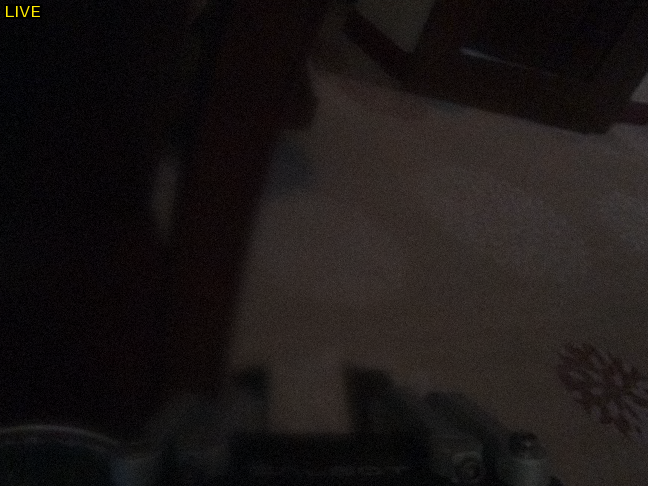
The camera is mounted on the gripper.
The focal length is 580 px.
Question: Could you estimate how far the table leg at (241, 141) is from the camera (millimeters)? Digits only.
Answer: 437

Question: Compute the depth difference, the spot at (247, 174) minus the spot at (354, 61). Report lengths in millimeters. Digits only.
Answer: -1541

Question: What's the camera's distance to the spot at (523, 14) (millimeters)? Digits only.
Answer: 1869

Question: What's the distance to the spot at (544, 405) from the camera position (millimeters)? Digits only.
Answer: 971

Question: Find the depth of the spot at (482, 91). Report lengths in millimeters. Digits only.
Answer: 1994

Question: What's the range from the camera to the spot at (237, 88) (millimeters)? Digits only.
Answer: 409

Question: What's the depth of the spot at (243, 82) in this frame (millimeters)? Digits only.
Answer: 407

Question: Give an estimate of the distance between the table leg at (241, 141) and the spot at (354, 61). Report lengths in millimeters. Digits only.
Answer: 1661

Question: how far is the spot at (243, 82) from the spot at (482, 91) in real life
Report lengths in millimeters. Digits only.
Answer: 1737

